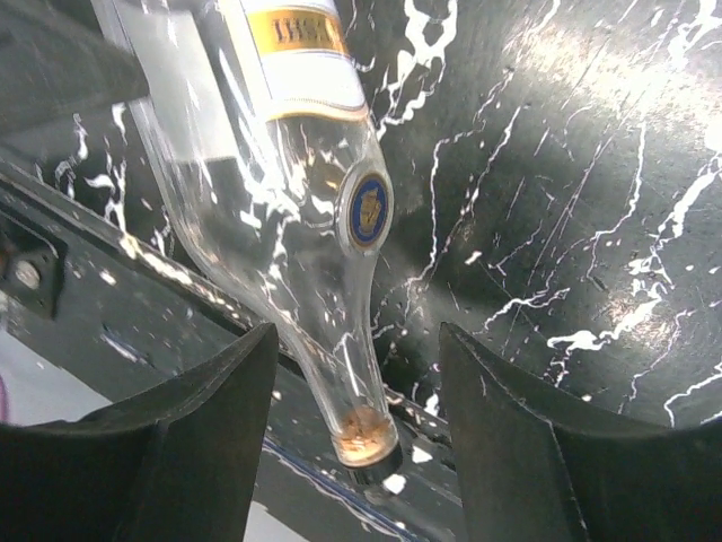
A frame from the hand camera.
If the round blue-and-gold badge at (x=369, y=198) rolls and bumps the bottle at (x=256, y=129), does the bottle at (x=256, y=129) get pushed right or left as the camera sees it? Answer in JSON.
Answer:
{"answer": "left"}
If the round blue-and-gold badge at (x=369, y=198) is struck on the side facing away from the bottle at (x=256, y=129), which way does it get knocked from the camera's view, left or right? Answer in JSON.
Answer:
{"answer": "left"}
